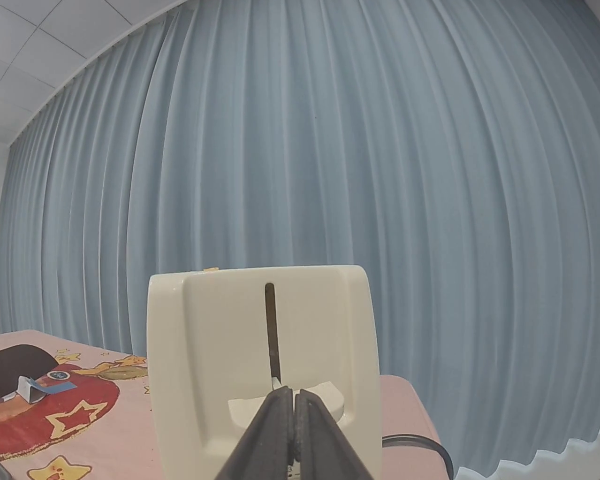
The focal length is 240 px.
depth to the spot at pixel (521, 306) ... 66.3 centimetres.
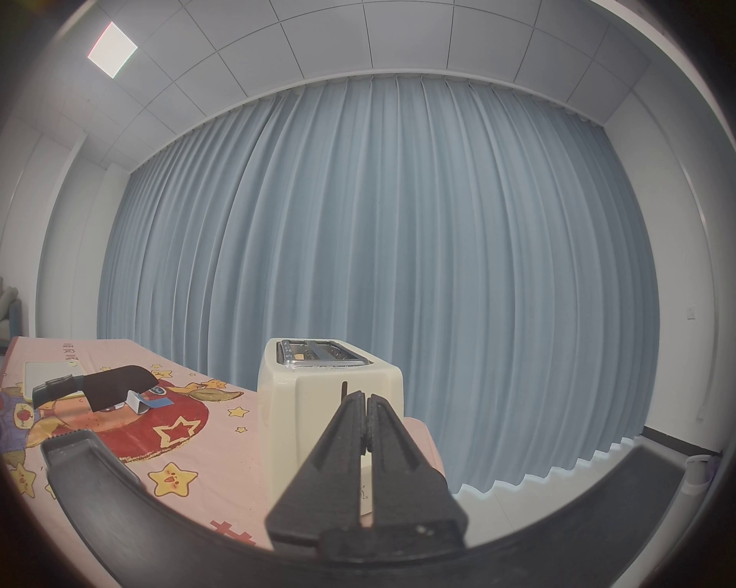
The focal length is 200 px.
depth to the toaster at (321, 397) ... 13.7 centimetres.
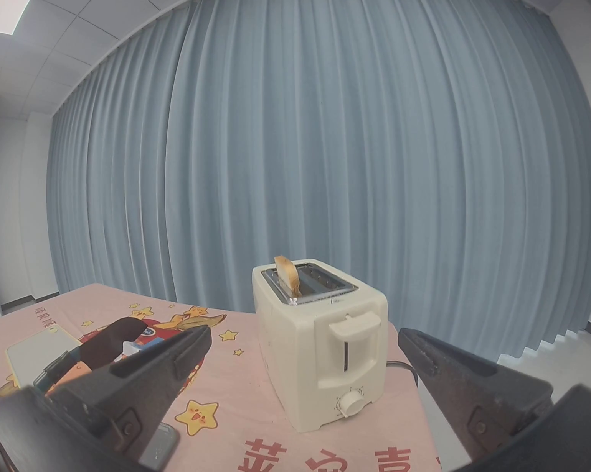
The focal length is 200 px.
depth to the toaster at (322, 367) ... 17.8 centimetres.
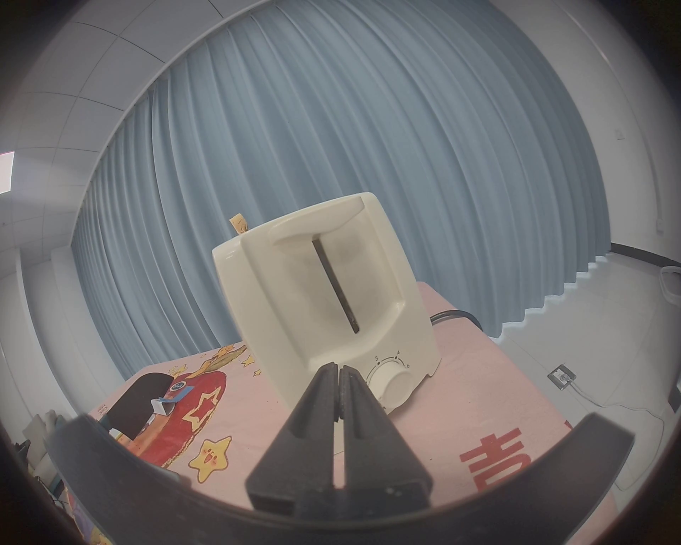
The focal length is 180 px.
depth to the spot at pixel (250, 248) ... 8.8 centimetres.
